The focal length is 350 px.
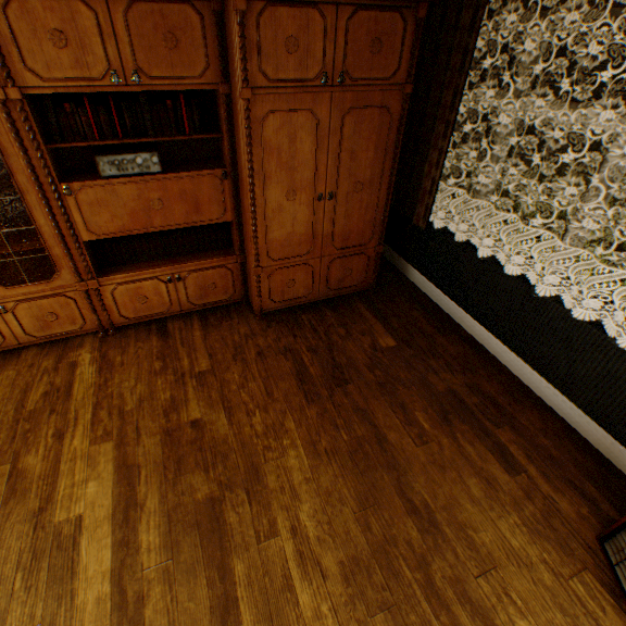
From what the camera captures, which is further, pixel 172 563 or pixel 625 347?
pixel 625 347

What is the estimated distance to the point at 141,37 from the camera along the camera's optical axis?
2090 millimetres

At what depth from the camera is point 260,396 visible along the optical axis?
2822 millimetres

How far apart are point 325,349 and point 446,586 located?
1823 mm

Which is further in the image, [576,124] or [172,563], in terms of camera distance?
[576,124]

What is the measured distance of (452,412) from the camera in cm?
280

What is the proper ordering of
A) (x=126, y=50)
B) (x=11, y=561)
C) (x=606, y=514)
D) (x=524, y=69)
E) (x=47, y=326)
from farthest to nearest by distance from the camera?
(x=47, y=326)
(x=524, y=69)
(x=606, y=514)
(x=126, y=50)
(x=11, y=561)

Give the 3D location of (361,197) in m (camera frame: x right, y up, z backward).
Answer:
(0.44, 1.06, -3.14)

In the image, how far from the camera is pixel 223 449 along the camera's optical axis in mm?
2463

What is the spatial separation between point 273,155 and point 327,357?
5.76 ft

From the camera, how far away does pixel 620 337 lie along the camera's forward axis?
2382 mm

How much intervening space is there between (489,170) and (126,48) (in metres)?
2.87

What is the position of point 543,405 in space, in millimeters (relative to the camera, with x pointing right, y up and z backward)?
(1845, -738, -2889)

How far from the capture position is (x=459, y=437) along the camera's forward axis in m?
2.63

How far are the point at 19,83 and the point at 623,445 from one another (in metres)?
4.52

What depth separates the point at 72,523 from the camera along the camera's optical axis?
2063 millimetres

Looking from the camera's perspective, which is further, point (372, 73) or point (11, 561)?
point (372, 73)

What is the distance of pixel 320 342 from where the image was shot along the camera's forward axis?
3.32m

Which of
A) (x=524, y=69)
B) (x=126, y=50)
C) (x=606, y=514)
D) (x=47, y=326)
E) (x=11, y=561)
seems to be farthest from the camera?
(x=47, y=326)

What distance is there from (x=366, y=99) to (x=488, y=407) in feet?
8.50

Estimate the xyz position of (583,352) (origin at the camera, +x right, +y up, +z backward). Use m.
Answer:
(1.91, -0.28, -2.55)

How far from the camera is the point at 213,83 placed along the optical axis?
7.83 ft

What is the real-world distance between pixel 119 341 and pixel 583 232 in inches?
152
